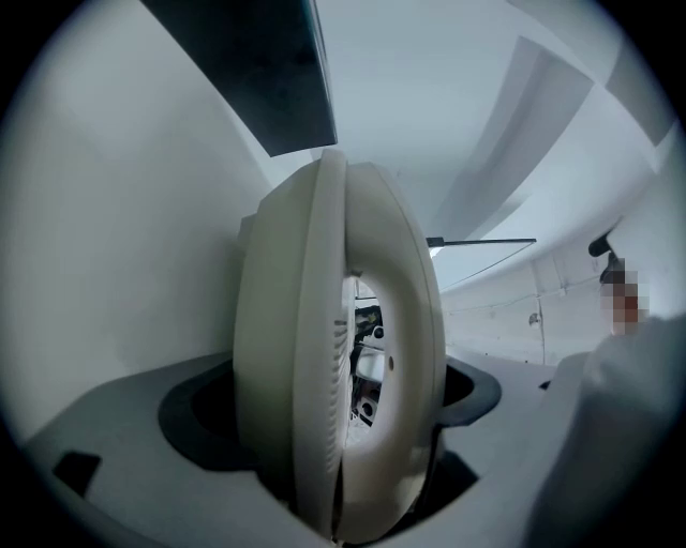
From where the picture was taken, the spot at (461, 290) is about 287.7 centimetres away.
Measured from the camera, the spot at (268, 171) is 14.2 centimetres away.
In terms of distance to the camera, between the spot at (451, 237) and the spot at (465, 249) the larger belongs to the spot at (451, 237).
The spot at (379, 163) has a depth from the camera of 52.9 centimetres.
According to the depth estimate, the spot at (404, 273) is 6.9 centimetres from the camera.
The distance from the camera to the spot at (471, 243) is 53.4 centimetres.
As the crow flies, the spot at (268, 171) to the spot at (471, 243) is 70.0 centimetres.
